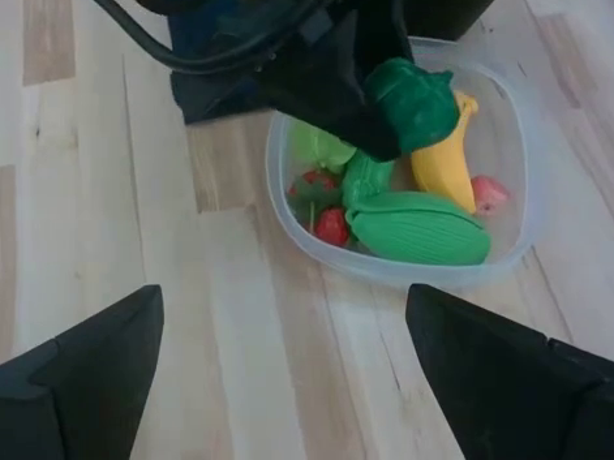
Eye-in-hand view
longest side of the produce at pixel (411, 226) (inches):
3.4
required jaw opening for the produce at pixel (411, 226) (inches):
1.6
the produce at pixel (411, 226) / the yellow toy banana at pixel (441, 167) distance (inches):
2.4
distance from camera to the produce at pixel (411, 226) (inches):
9.8
